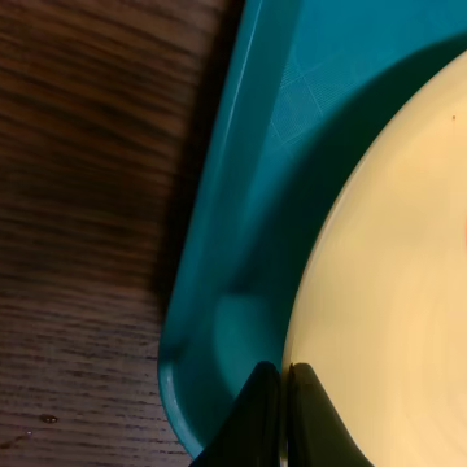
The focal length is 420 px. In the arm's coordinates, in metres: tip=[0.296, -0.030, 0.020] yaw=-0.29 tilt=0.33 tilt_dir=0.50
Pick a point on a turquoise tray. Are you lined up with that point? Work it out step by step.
Turquoise tray: at (335, 57)
Where the gripper would land: (257, 332)
Offset right in the image ≈ 0.020 m
Offset up in the image ≈ 0.075 m
Image right, in the arm's axes = (cos(yaw), sin(yaw)) = (cos(-0.29), sin(-0.29)) = (0.958, -0.286)
Image up, in the arm's axes = (-sin(yaw), cos(yaw)) = (0.286, 0.958)
Move = offset right × image right + offset up × image up = 0.020 × (0.958, -0.286) + 0.075 × (0.286, 0.958) = (0.041, 0.066) m
Target = tip + move = (0.296, -0.030) + (0.041, 0.066) = (0.337, 0.036) m
Distance to move = √(0.041² + 0.066²) = 0.078 m
Lined up (within 0.02 m)? 0.078 ≥ 0.02, so no
